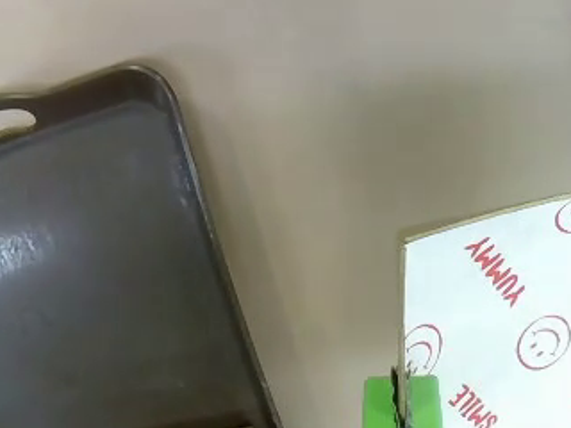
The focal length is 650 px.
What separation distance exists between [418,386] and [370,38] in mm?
271

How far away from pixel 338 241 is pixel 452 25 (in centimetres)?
14.5

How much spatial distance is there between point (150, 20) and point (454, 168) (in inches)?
7.99

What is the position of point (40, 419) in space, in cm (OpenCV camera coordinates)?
(-19.0, 15.3, 45.2)

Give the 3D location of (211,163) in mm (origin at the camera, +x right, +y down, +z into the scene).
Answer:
(-45, -31, 390)

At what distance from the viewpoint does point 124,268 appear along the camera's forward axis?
1.351ft

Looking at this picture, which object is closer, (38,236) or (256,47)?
(256,47)

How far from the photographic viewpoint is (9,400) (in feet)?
1.486

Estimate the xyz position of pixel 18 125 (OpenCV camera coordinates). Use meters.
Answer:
(-0.177, -0.057, 0.400)

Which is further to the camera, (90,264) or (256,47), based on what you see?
(90,264)

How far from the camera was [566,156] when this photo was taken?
357 millimetres

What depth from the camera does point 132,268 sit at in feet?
1.348

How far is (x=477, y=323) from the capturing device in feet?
0.460

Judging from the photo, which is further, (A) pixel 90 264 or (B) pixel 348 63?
(A) pixel 90 264

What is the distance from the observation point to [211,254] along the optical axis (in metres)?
0.397

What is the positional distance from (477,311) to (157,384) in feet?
1.085

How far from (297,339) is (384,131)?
0.143 metres

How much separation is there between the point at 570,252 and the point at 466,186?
0.238 metres

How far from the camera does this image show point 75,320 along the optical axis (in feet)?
1.400

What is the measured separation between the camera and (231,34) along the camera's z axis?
371mm

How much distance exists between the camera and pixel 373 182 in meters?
0.378
